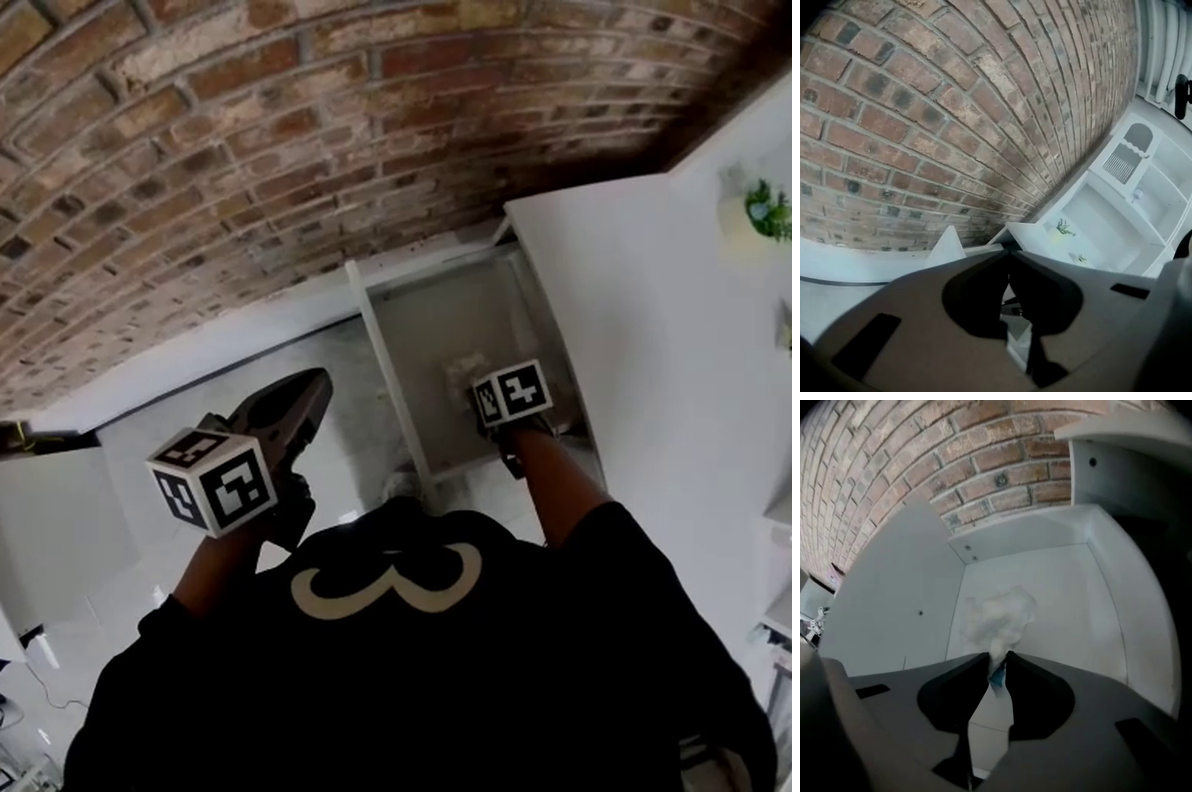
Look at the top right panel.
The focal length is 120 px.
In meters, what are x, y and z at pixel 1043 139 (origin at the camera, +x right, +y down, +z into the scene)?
(0.195, -0.235, 0.426)

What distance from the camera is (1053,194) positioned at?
881mm

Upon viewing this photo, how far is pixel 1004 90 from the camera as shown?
9.18 inches

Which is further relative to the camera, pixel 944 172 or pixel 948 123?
pixel 944 172

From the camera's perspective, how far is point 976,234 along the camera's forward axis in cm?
69.7

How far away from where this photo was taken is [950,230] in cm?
27.9

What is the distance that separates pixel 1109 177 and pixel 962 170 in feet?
2.614

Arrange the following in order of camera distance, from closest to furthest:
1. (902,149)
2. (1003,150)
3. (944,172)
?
(902,149) → (944,172) → (1003,150)

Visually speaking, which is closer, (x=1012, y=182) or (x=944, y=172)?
(x=944, y=172)

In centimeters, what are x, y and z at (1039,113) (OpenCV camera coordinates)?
(14.2, -28.1, 32.6)

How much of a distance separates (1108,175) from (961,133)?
802 millimetres

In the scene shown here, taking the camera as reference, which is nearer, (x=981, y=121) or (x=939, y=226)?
(x=981, y=121)

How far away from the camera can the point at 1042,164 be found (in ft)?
1.802

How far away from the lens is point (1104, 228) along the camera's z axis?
64.2cm

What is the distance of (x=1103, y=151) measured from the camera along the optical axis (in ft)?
1.782

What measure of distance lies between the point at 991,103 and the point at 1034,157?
30.5 cm

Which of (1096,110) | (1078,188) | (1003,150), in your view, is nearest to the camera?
(1003,150)

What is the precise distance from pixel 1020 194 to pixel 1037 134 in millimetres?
339

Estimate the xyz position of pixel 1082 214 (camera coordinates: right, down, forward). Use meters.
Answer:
(0.687, 0.146, 0.768)

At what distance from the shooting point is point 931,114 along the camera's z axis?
20.6 centimetres

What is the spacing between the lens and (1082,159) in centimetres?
78.4

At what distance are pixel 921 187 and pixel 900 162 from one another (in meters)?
0.097

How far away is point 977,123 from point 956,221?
406mm
